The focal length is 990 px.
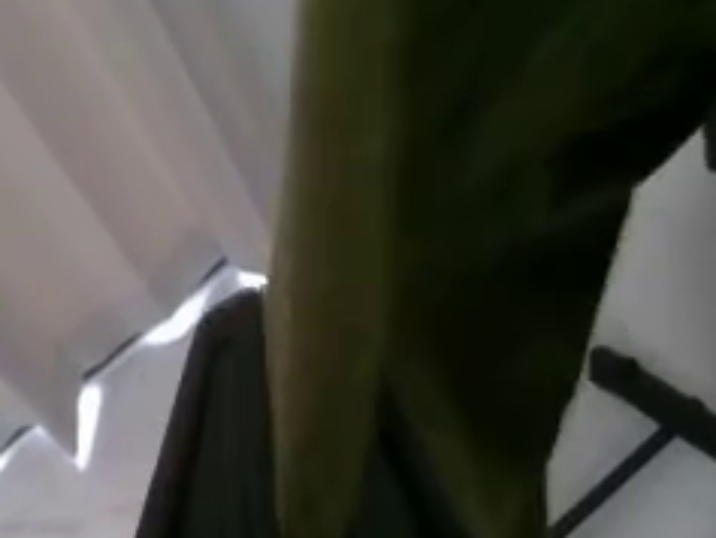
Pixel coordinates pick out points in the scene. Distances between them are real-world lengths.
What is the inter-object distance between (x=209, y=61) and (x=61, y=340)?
44.4 cm

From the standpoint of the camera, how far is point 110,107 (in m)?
1.243

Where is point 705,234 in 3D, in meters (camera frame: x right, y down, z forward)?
(0.426, -0.039, 1.327)

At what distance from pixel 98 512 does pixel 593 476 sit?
63.2 centimetres

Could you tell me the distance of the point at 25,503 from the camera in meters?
1.322

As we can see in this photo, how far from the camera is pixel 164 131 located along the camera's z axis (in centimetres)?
129.3

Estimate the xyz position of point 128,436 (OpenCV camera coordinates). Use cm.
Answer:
(-32.5, 23.9, 135.5)

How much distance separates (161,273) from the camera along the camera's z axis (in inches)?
55.92

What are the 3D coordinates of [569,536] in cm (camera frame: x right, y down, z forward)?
(22.7, 29.5, 110.7)

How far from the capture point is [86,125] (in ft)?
4.025

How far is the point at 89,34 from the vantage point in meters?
1.175

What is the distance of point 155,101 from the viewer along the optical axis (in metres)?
1.254

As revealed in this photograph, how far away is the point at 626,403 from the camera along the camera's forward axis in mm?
1195

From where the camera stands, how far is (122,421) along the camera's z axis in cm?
137.7
